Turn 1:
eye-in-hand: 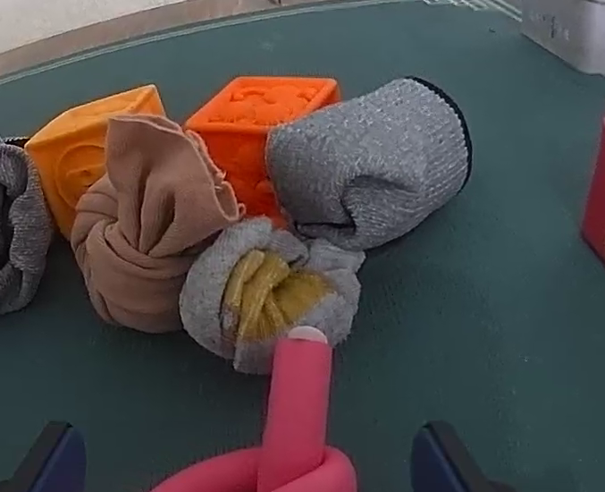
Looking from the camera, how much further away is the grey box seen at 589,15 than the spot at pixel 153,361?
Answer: approx. 14.6 cm
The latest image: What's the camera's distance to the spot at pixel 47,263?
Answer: approx. 24.9 cm
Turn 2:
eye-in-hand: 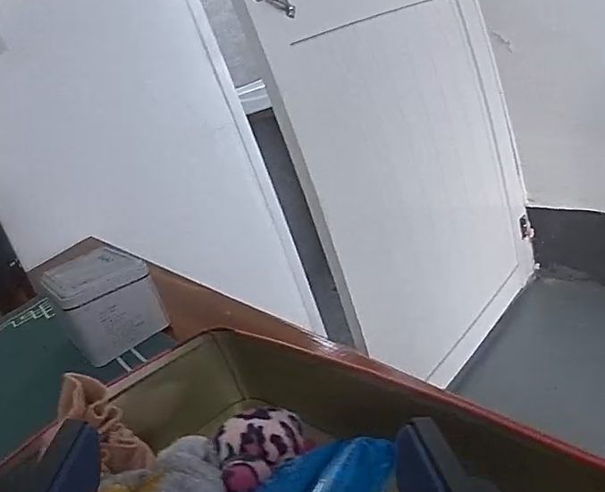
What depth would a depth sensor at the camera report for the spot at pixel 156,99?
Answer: approx. 90.7 cm
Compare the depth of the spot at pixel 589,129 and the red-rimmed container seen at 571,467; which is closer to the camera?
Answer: the red-rimmed container seen at 571,467
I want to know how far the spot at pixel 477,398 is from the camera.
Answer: approx. 131.2 cm
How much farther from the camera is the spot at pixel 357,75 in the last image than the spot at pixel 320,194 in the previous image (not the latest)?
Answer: 89.3 cm
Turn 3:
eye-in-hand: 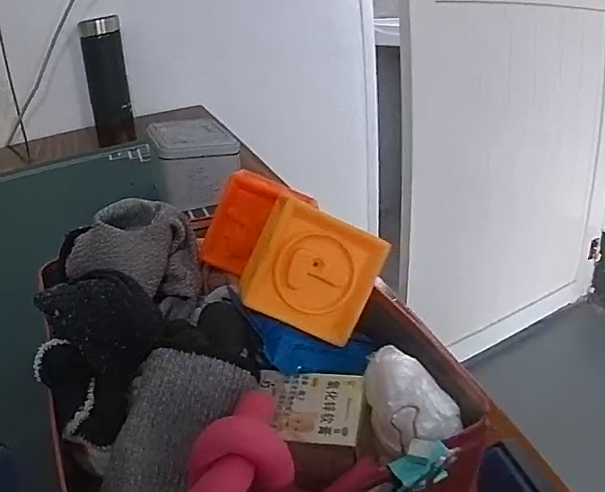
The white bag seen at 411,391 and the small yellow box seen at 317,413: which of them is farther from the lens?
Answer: the small yellow box
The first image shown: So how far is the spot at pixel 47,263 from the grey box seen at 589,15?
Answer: approx. 39.2 cm
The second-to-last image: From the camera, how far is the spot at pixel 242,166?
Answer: approx. 102.5 cm
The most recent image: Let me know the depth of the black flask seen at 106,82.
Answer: approx. 84.2 cm
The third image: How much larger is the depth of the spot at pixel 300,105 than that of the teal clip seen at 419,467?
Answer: approx. 85.5 cm
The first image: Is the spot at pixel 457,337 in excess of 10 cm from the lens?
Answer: yes
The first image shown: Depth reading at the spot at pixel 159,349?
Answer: approx. 19.6 cm
